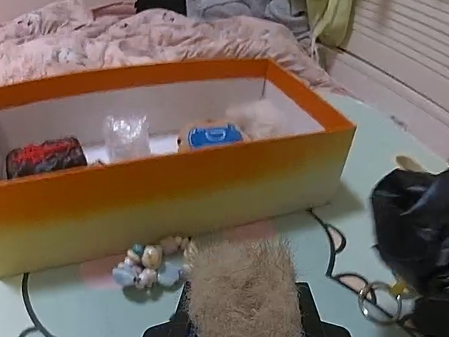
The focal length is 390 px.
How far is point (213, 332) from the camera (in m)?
0.089
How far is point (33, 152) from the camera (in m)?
0.240
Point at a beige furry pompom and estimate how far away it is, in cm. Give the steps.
Location: (243, 293)
Edge pixels: (197, 336), (302, 331)
Size in the image = √((302 − 197)² + (336 − 331)²) = 105 px
Physical size ≈ 2.6 cm
Depth = focal length × physical size ÷ size in the image = 390 × 2.6 ÷ 105 = 9.7 cm
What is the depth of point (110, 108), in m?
0.289
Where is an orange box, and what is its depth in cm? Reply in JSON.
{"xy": [79, 214], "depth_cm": 19.0}
